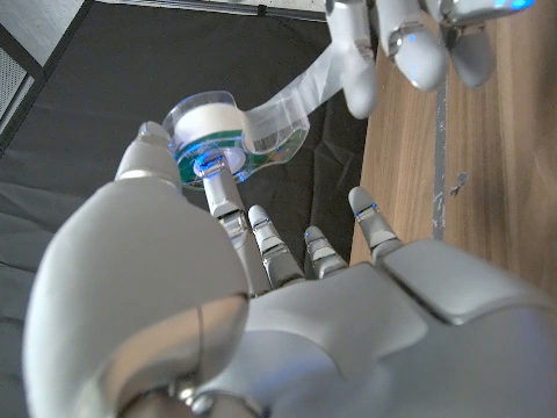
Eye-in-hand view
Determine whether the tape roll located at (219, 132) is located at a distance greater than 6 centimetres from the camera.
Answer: Yes
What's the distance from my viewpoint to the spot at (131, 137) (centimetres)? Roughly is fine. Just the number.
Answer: 61
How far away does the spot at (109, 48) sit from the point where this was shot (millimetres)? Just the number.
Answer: 702
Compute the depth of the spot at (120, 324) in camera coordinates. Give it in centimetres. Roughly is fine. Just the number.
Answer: 4
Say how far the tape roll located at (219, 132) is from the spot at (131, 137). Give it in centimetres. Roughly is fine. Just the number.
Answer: 60
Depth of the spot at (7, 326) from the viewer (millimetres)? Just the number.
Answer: 444
